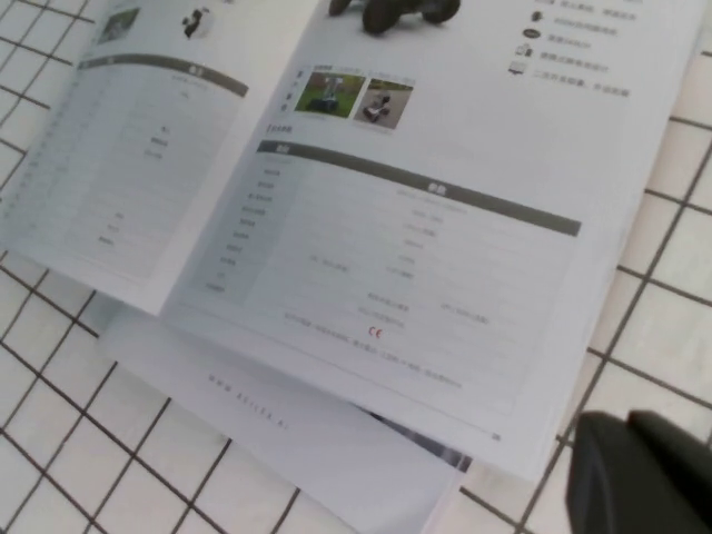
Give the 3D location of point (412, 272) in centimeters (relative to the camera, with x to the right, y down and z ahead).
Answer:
(3.1, -0.7, 33.3)

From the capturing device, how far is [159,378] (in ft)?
1.220

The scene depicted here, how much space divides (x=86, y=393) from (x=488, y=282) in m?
0.248

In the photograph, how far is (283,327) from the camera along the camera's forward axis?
0.344 m

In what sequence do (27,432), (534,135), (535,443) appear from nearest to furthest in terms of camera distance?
(535,443) < (534,135) < (27,432)

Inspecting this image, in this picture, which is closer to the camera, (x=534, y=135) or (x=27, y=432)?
(x=534, y=135)

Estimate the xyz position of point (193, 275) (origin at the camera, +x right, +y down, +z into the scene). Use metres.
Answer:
(-0.088, -0.006, 0.375)

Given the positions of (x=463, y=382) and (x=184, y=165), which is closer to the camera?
(x=463, y=382)

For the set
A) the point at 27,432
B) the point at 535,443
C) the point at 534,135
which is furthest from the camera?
the point at 27,432

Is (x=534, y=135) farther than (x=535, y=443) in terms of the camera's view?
Yes

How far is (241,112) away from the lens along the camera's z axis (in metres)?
0.401

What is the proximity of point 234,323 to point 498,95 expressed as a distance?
0.185m

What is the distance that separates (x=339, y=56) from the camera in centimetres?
40.5

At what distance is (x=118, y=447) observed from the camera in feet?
1.243

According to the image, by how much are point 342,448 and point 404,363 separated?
52 millimetres

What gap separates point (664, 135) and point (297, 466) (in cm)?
24.2

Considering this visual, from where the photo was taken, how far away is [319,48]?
0.414m

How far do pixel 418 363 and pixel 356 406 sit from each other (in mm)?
39

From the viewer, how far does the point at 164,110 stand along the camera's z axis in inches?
15.93

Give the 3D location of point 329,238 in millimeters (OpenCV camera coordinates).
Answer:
(-11, -25, 353)

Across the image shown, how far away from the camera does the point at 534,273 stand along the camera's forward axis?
1.040 feet

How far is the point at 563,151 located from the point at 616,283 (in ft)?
0.236

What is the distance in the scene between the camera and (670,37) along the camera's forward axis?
34.0cm
